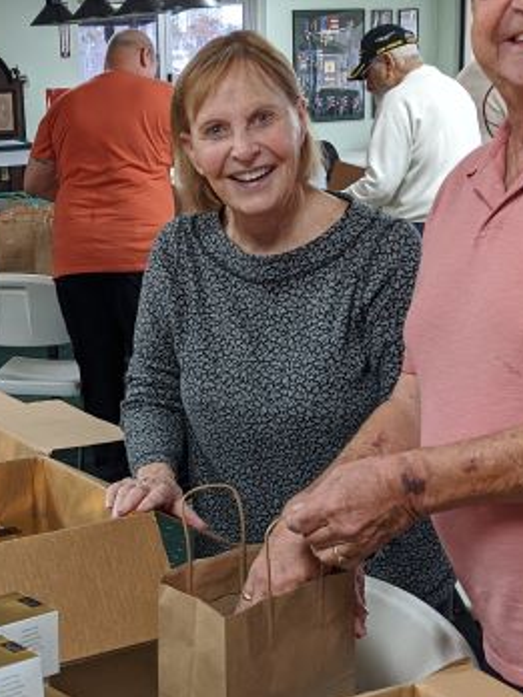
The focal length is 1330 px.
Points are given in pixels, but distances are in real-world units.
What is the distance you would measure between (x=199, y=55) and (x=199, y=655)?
112 centimetres

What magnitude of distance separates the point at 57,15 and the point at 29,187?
126 inches

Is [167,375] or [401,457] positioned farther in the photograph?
[167,375]

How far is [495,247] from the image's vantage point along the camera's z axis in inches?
56.3

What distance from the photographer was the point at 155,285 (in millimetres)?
2198

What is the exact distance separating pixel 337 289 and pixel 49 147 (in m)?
3.56

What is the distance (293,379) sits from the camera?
2009 mm

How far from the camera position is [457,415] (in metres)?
1.47

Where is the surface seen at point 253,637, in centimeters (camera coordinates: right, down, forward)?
(-1, 29, 130)

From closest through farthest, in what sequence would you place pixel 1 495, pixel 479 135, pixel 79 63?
pixel 1 495
pixel 479 135
pixel 79 63

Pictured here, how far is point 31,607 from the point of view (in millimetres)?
1324

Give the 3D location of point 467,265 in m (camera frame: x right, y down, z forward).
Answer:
(0.22, -0.09, 1.47)

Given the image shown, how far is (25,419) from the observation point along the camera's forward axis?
2334mm

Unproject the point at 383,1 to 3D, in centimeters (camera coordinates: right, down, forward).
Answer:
(127, -369, 1479)

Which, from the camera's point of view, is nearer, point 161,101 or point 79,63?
point 161,101

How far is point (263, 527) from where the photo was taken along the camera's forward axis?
2.04 metres

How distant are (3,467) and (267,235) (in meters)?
0.55

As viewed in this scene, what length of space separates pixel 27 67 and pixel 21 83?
38 cm

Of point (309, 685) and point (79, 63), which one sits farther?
point (79, 63)

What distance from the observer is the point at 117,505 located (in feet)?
5.85

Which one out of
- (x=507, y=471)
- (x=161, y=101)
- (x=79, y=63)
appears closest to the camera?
(x=507, y=471)

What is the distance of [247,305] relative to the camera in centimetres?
207

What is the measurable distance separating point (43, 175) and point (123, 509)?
385cm
